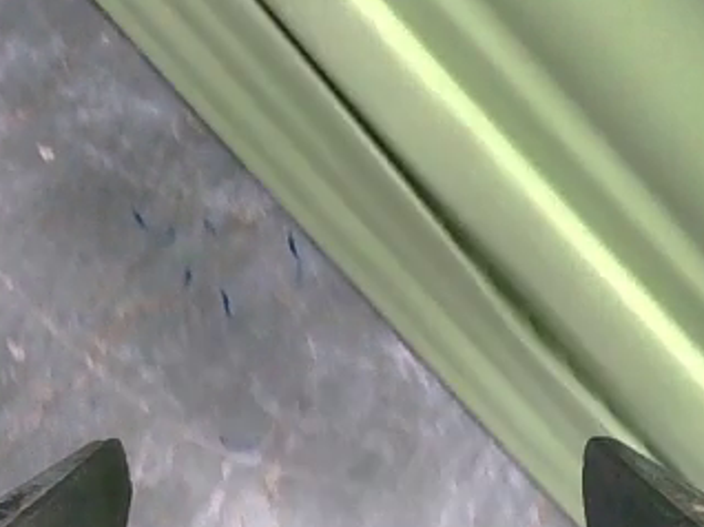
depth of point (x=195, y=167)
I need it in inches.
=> 10.5 in.
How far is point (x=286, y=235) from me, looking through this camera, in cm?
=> 27.0 cm.
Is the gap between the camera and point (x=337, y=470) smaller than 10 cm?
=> No.
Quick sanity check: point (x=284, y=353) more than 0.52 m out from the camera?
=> No.
